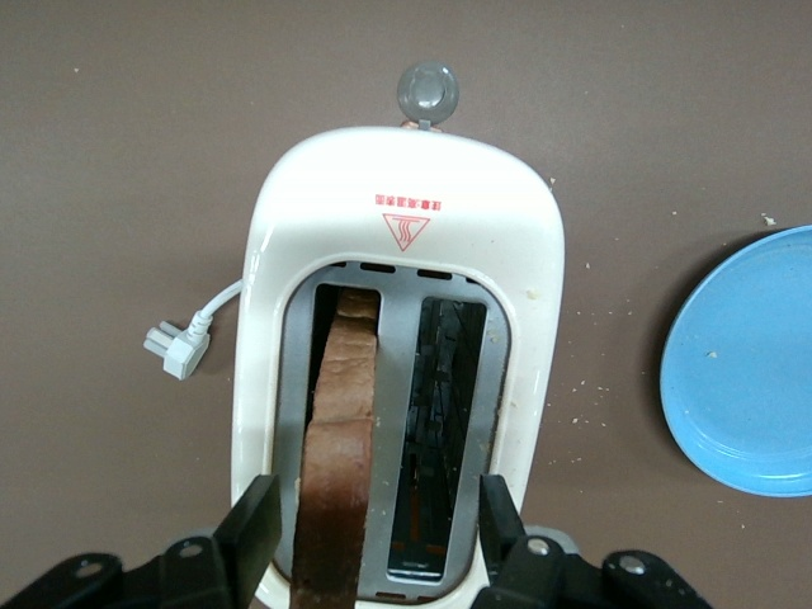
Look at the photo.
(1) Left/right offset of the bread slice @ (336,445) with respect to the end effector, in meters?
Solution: left 0.010 meters
